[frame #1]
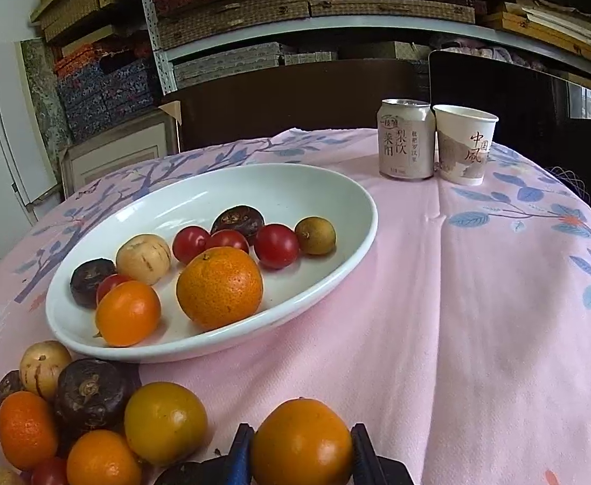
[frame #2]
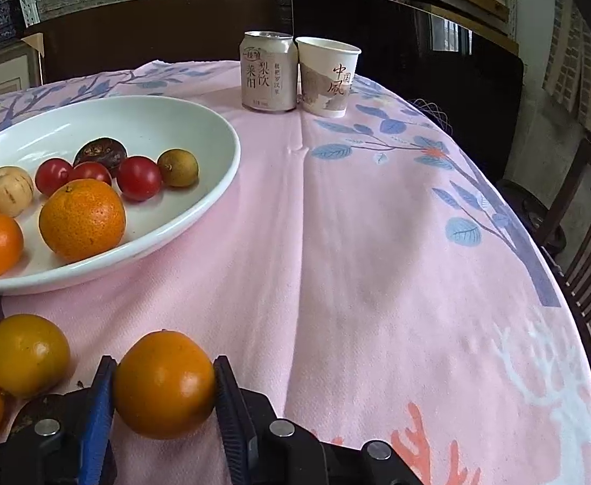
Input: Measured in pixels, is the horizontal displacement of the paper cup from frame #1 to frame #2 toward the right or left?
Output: Left.
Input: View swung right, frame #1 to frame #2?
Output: Yes.
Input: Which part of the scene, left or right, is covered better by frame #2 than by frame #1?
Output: Right.
